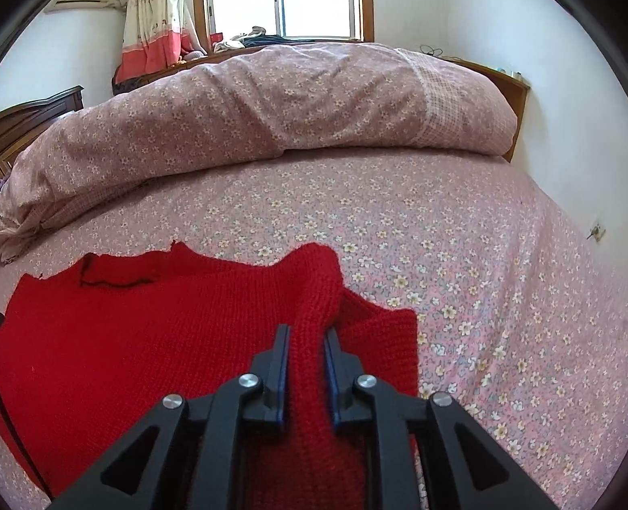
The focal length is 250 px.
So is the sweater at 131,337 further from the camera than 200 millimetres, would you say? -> no
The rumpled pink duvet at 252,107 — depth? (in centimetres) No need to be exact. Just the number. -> 26
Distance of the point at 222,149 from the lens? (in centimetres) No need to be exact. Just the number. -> 29
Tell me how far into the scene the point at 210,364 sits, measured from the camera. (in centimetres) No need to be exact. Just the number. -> 11
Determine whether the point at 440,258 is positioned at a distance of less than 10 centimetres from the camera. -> no
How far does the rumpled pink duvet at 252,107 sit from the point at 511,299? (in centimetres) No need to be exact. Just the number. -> 34
